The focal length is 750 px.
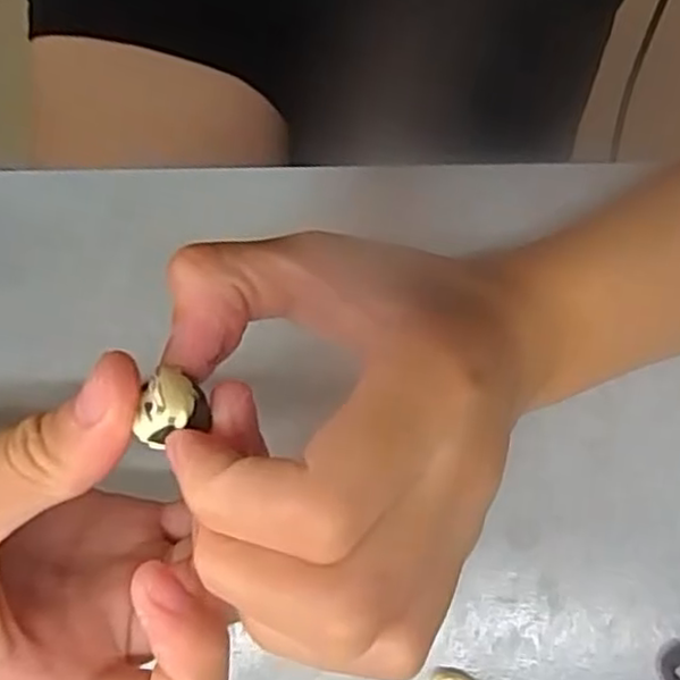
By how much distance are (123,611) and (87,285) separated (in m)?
0.130

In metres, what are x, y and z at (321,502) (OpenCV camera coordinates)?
(-0.003, 0.028, 0.126)

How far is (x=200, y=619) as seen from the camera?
0.509 feet

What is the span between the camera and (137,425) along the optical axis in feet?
0.508

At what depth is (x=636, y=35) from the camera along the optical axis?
526 millimetres

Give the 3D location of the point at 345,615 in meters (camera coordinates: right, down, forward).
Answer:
(0.001, 0.048, 0.125)

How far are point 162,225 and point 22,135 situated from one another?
111.1cm

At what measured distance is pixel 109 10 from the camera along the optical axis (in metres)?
0.453

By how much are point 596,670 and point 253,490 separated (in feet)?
0.508

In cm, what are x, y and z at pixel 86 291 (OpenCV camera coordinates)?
(-8.5, -1.5, 27.2)

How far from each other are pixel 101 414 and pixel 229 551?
3.8 centimetres

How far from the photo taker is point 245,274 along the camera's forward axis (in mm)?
172

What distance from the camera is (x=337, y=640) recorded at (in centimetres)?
12.5

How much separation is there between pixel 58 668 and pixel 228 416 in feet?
0.212

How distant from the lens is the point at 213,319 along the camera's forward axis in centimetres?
16.7

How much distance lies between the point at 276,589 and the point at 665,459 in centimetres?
15.8

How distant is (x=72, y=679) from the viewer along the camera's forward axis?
0.525 feet

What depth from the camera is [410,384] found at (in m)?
0.143
